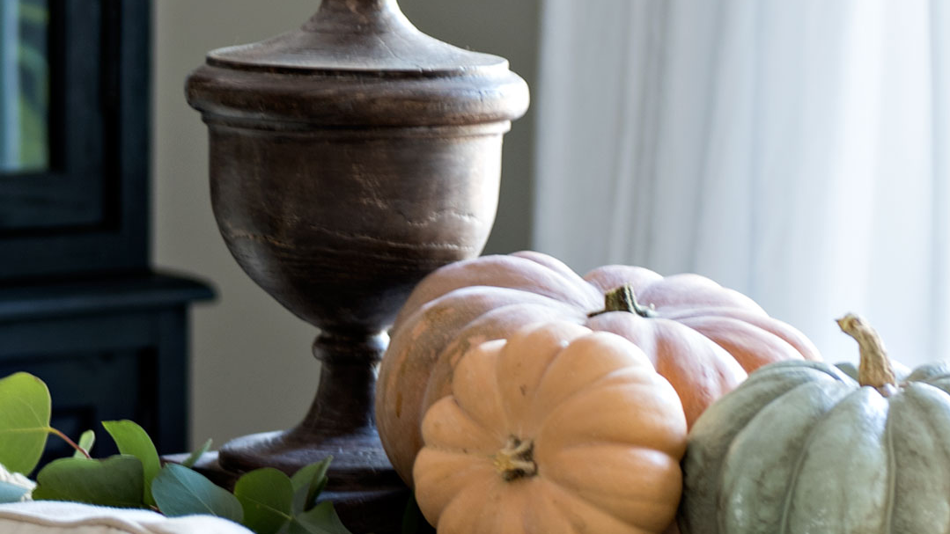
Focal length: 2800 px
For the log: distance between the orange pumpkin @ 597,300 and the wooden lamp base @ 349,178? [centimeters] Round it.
16 centimeters.
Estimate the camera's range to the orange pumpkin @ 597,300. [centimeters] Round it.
158 centimeters.
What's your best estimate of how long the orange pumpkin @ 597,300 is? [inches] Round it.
9 inches.
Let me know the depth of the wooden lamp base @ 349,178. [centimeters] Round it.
157 centimeters.
